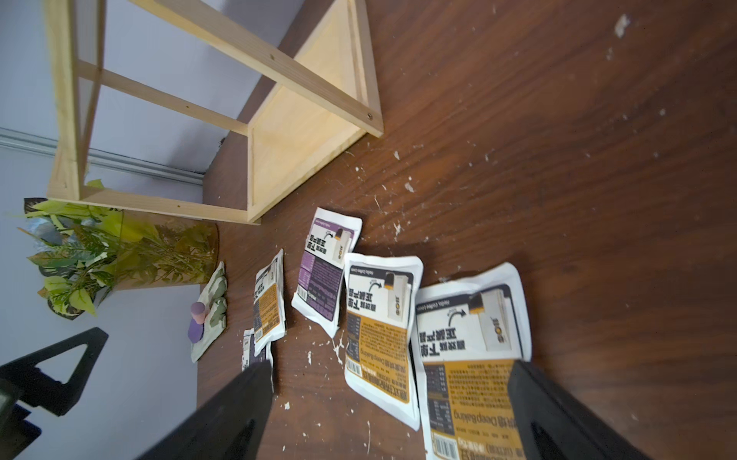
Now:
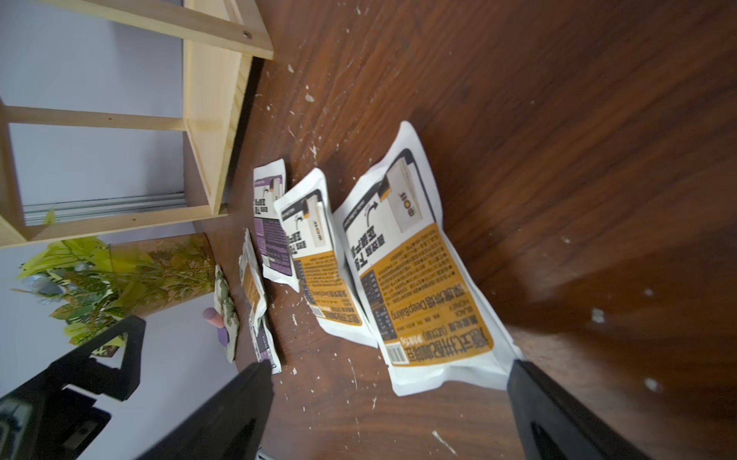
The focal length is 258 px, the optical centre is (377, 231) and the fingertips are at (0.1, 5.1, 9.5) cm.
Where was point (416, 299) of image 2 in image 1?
[487, 413]
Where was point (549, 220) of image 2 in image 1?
[619, 394]
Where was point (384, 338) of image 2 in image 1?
[435, 427]
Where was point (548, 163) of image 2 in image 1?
[630, 354]
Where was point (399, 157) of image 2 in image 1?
[497, 287]
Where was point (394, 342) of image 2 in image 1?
[448, 438]
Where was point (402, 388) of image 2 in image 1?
out of view
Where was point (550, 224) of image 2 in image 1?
[619, 398]
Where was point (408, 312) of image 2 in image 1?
[475, 420]
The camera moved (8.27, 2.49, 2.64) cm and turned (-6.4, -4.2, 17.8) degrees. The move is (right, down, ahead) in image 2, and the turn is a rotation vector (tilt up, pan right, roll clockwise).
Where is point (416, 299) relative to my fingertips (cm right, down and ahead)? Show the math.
Match in image 1: (487, 413)
Lens distortion: small
Without the rotation = (487, 413) rotated by (6.4, 4.2, -17.8) degrees = (548, 337)
Disparity in x = 548 - 416 = 132 px
Pixels from centre = 548 - 377 = 171 px
Depth = (focal length * move right - pixels from centre * move ahead) / disparity = (258 * 8.27 - 171 * 2.64) / 132 = (2133.66 - 451.44) / 132 = 1682.22 / 132 = 12.7 cm
Right of the camera ≈ 1.9 cm
Down from the camera ≈ 3.1 cm
Offset = (right, down, depth) - fingertips = (1.9, 3.1, 12.7) - (0.1, 5.1, 9.5) = (1.8, -2.0, 3.2) cm
Between the fingers? no
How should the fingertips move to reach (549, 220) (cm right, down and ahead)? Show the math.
Match in image 1: (619, 394)
Lens distortion: small
Without the rotation = (619, 394) rotated by (6.4, 4.2, -17.8) degrees = (680, 283)
Disparity in x = 680 - 549 = 131 px
Pixels from centre = 680 - 377 = 303 px
Depth = (focal length * move right - pixels from centre * move ahead) / disparity = (258 * 8.27 - 303 * 2.64) / 131 = (2133.66 - 799.92) / 131 = 1333.74 / 131 = 10.2 cm
Right of the camera = (x - centre x) * depth / focal length = (549 - 377) * 10.2 / 258 = 6.8 cm
Down from the camera = (y - centre y) * depth / focal length = (220 - 231) * 10.2 / 258 = -0.4 cm
Offset = (right, down, depth) - fingertips = (6.8, -0.4, 10.2) - (0.1, 5.1, 9.5) = (6.7, -5.5, 0.7) cm
Between the fingers? no
